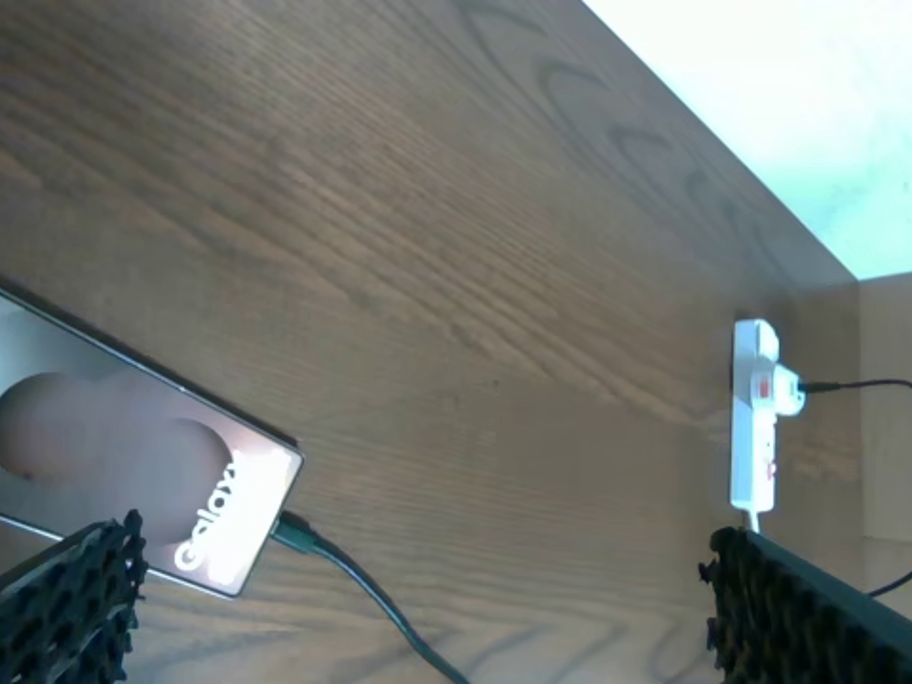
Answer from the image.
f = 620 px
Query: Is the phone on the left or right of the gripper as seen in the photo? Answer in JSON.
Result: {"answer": "left"}
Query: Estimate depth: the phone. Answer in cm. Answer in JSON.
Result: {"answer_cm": 25.0}
